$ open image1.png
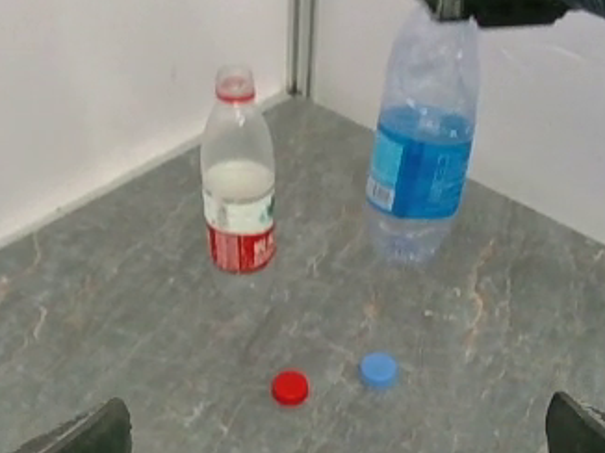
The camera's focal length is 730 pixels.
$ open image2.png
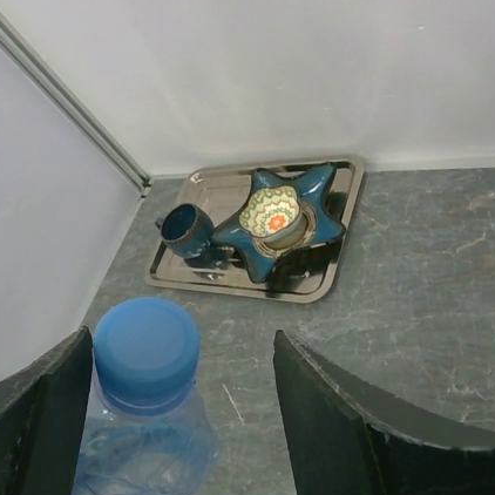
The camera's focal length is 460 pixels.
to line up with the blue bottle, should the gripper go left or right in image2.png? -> left
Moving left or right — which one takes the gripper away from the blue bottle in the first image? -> left
